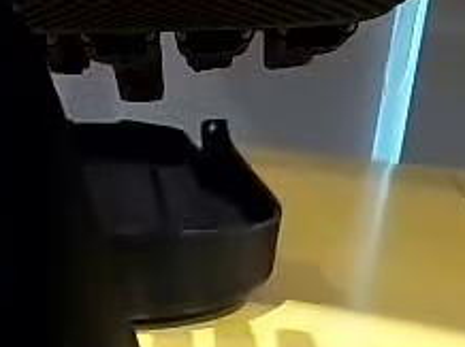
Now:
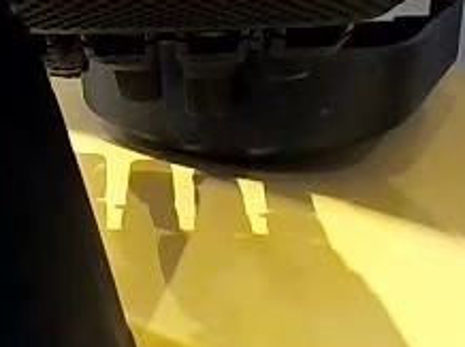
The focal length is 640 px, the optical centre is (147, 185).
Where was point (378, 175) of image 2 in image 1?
hidden
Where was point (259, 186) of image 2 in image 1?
out of view
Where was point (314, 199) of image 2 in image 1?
out of view
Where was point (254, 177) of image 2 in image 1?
out of view
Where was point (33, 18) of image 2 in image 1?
on the gripper
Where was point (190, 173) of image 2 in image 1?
out of view
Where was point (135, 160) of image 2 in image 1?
out of view
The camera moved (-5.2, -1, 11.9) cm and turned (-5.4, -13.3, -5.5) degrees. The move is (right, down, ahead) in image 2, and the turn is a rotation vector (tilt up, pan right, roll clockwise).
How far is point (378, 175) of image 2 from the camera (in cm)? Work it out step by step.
In image 1: hidden, so can't triangulate
Estimated depth ≈ 19.2 cm
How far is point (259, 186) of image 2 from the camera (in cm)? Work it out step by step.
In image 1: out of view, so can't triangulate
Estimated depth ≈ 17.8 cm
